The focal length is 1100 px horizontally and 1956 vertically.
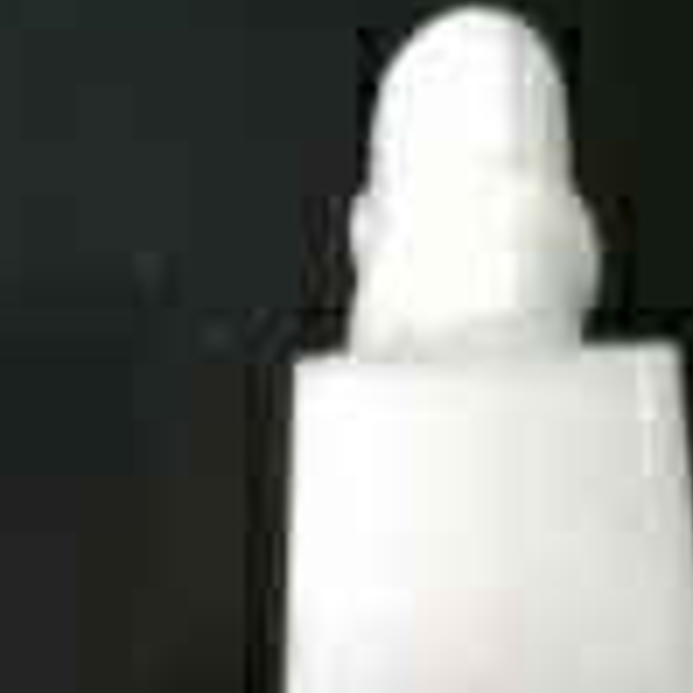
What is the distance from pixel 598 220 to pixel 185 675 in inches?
2.20

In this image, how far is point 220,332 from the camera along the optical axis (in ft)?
0.423

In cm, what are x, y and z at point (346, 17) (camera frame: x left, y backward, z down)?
(0.0, -14.2, -2.3)

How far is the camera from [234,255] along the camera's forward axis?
0.132m

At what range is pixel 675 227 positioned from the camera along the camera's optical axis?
0.421 feet

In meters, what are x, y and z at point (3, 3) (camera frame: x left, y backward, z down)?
(0.044, -0.147, -0.025)

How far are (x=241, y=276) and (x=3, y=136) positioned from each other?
0.107 ft

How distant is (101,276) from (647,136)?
0.216ft

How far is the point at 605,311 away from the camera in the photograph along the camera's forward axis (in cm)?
12.6

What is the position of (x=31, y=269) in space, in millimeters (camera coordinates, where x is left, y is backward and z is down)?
(37, -134, -5)

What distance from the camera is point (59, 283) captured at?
133 millimetres

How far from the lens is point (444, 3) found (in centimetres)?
14.2

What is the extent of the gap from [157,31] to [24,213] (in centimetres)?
2.1

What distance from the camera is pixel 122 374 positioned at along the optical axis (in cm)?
12.8

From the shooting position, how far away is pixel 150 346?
12.9 centimetres

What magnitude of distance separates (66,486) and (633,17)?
0.248ft

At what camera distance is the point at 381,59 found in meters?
0.140
